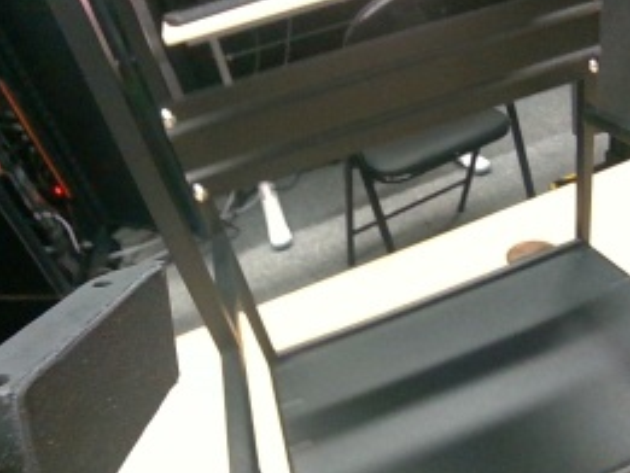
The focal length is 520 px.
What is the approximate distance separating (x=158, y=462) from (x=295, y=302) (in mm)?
174

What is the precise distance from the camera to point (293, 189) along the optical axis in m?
2.24

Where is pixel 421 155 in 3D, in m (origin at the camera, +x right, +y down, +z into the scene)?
(0.243, -0.184, 1.169)

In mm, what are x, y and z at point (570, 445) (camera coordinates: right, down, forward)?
(141, 116, 273)

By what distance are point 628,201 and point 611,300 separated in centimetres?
16.2

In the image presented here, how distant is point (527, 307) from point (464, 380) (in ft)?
0.26

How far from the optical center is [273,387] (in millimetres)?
369

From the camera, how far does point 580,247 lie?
1.325 feet

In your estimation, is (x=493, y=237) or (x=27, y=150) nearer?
(x=493, y=237)

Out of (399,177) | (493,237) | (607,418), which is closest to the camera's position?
(607,418)

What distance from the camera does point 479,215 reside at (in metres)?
1.70

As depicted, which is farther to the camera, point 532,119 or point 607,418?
point 532,119

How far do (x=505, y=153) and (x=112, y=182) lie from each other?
59.11 inches

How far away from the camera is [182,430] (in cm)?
36.3

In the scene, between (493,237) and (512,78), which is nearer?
(512,78)

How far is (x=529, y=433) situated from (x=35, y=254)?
1.45 m

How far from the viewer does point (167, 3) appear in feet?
6.24

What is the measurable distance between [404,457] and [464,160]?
1799 millimetres

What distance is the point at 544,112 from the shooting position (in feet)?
7.37

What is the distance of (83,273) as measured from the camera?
1.78m

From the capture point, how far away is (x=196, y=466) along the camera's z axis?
1.097 ft

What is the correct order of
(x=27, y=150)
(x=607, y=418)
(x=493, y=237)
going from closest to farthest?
1. (x=607, y=418)
2. (x=493, y=237)
3. (x=27, y=150)

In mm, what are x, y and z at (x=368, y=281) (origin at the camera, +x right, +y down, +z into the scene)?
(49, 40, 466)
